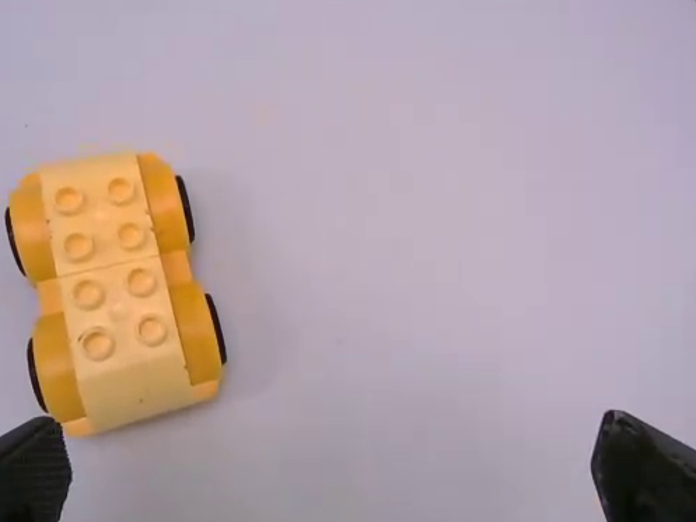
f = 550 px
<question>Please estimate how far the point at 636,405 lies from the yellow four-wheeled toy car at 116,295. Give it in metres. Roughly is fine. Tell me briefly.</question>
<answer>Straight line: 0.23 meters.</answer>
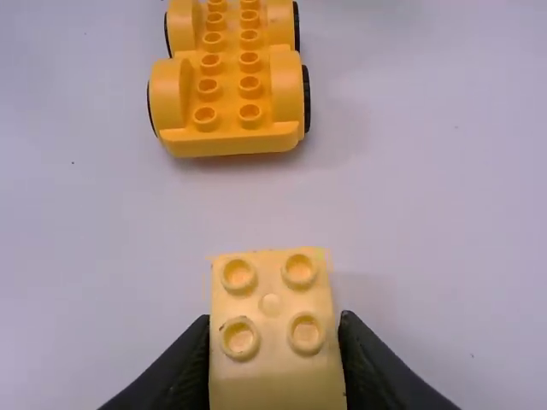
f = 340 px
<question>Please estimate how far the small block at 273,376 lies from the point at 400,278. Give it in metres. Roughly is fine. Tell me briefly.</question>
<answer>Straight line: 0.05 meters.</answer>
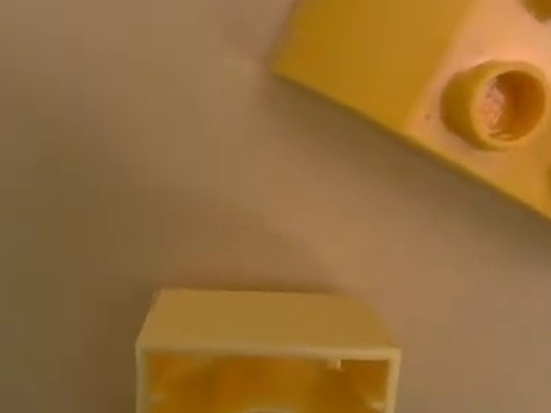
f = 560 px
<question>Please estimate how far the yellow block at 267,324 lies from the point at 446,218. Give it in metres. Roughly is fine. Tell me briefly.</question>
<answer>Straight line: 0.03 meters.</answer>
